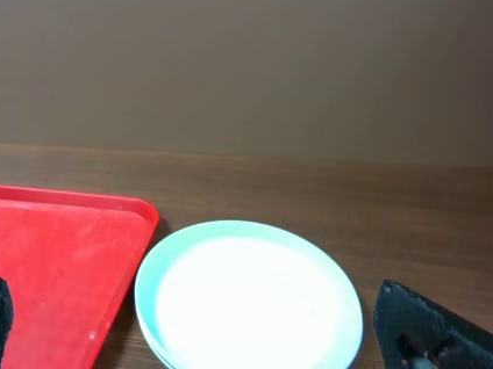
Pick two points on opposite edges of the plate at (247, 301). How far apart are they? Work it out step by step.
Actual span ≈ 18.2 cm
Edges: (135, 294), (356, 294)
Span in pixels = 356 − 135 = 221 px
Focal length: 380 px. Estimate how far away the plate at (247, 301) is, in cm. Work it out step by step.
Depth = focal length × actual span / span in pixels = 380 × 18.2 / 221 = 31.3 cm
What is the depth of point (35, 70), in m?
0.627
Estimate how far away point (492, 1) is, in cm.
48.7
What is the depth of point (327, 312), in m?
0.312
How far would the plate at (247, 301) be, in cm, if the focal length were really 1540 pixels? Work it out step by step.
Depth = focal length × actual span / span in pixels = 1540 × 18.2 / 221 = 126.8 cm
